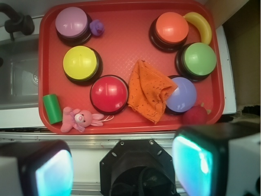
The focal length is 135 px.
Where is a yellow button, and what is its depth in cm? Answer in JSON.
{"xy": [80, 63], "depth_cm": 27.0}
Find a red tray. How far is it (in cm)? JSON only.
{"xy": [123, 40], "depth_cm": 30.8}
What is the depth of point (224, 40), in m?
0.316
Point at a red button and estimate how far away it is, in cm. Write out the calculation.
Location: (109, 94)
Edge pixels: (109, 75), (109, 114)
Span in pixels = 114 − 75 = 39 px
True span ≈ 8.0 cm
Depth = focal length × true span / span in pixels = 135 × 8.0 / 39 = 27.7 cm
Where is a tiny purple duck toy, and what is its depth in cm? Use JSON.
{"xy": [96, 27], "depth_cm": 28.1}
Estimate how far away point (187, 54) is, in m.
0.274
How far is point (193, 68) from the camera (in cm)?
27.4
